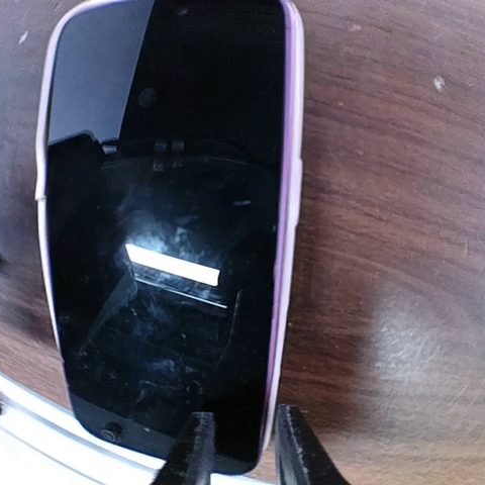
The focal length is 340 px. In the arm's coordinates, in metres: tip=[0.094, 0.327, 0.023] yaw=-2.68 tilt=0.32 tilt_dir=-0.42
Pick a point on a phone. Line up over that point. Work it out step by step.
Phone: at (170, 126)
Going straight down, the gripper lands at: (246, 419)
Error right in the picture ≈ -0.016 m
Error up in the picture ≈ 0.084 m
Picture right, in the arm's axes = (cos(yaw), sin(yaw)) = (cos(-2.68), sin(-2.68)) = (-0.895, -0.445)
Picture up, in the arm's axes = (-sin(yaw), cos(yaw)) = (0.445, -0.895)
Move = error right × picture right + error up × picture up = -0.016 × (-0.895, -0.445) + 0.084 × (0.445, -0.895) = (0.052, -0.068) m
Goal = tip + move = (0.094, 0.327) + (0.052, -0.068) = (0.146, 0.259) m
Distance to move = √(0.052² + (-0.068)²) = 0.086 m
Lined up before moving (within 0.02 m)? 0.086 ≥ 0.02, so no
